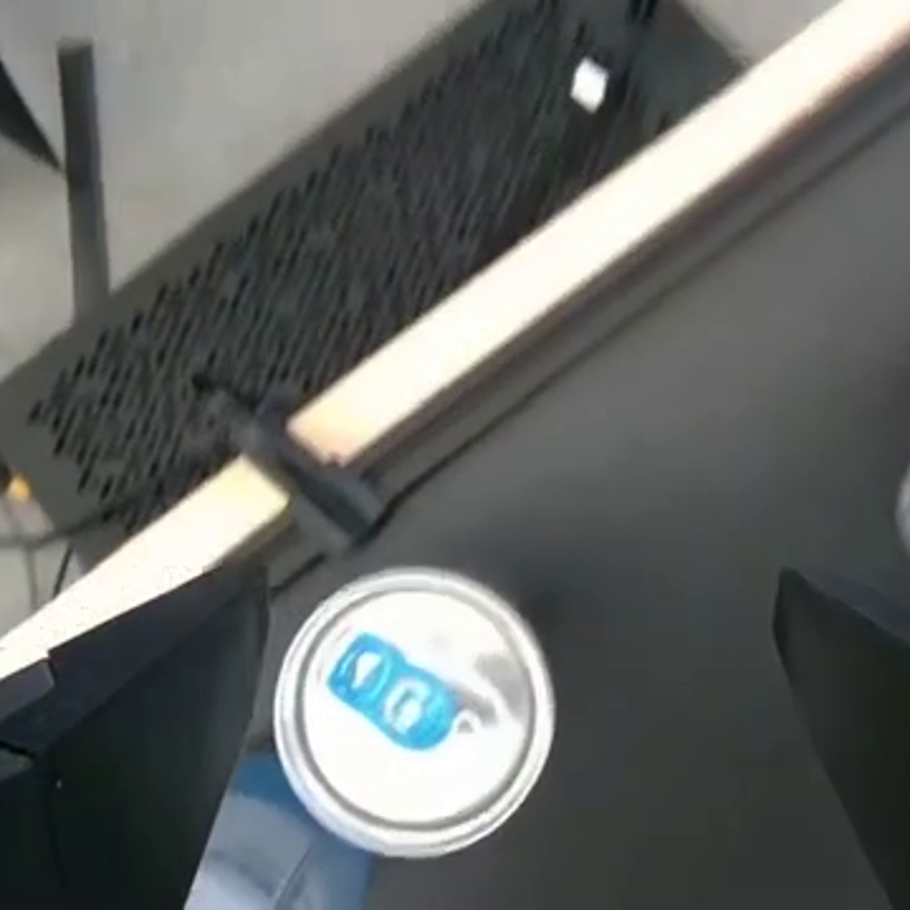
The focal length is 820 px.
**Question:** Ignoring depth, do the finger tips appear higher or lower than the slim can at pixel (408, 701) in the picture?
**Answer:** higher

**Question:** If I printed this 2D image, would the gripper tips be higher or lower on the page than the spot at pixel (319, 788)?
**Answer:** higher

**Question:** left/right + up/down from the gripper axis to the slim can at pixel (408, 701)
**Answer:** left: 1.9 cm, then down: 3.8 cm

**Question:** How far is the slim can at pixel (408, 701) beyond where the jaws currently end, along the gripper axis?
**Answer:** 3.1 cm

